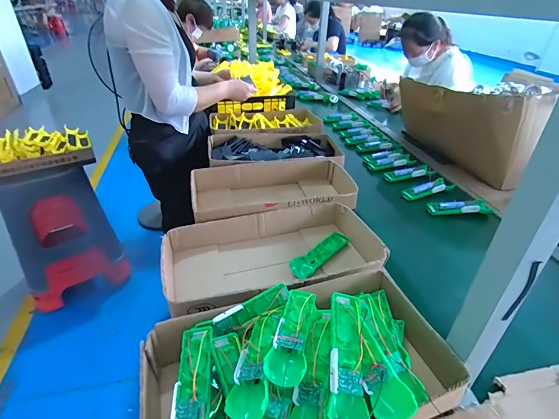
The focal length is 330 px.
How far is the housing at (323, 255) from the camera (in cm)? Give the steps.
Edge pixels: (293, 274), (348, 238)
Physical span ≈ 14.6 cm
Span in the image = √((348 − 293)² + (274 − 238)²) = 66 px
Depth = focal length × physical span ÷ span in the image = 330 × 14.6 ÷ 66 = 73.0 cm
